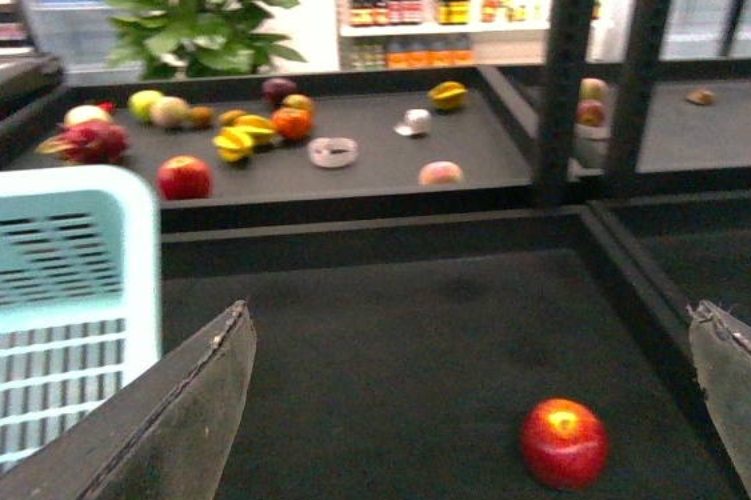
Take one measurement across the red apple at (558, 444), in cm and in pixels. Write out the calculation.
Real size ≈ 8.1 cm
Edges: (520, 444), (607, 444)
Size in the image = 607 - 520 = 87 px
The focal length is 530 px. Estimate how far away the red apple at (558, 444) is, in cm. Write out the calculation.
Depth = focal length * real size / size in the image = 530 * 8.1 / 87 = 49.3 cm
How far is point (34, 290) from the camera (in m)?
0.419
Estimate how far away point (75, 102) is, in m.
1.390
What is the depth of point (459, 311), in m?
0.728
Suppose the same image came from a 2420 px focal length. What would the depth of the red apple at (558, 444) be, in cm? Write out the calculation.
Depth = focal length * real size / size in the image = 2420 * 8.1 / 87 = 225.3 cm
